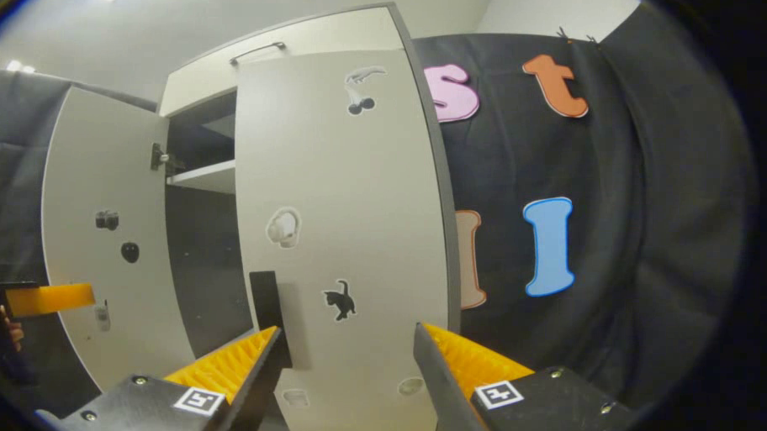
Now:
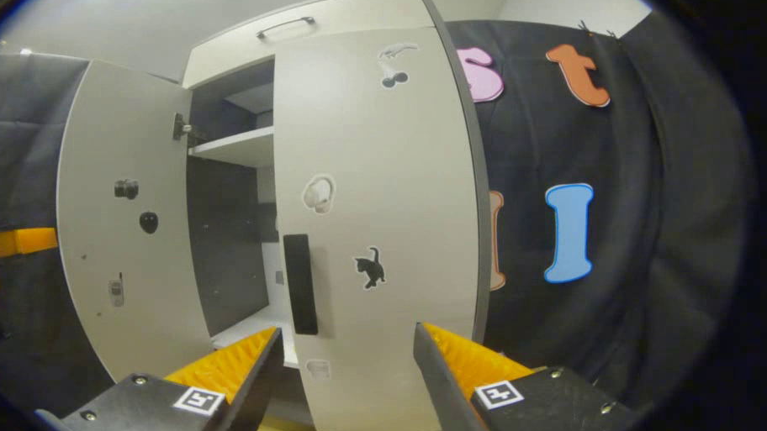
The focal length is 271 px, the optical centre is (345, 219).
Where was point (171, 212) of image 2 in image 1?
[152, 241]
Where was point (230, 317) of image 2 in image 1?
[215, 340]
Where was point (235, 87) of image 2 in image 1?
[211, 115]
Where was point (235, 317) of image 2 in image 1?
[219, 341]
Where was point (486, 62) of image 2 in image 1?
[462, 79]
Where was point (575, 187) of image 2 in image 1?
[554, 201]
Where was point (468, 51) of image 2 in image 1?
[444, 69]
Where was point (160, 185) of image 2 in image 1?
[139, 215]
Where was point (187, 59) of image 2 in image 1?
[164, 86]
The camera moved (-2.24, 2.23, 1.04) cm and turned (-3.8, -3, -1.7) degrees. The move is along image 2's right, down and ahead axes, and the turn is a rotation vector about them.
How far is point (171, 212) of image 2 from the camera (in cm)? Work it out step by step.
Same point in image 1: (152, 241)
Lens distortion: too large to triangulate
Estimated depth ≈ 43.1 cm
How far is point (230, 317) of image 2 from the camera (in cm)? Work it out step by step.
Same point in image 1: (215, 340)
Lens distortion: too large to triangulate
Estimated depth ≈ 55.7 cm
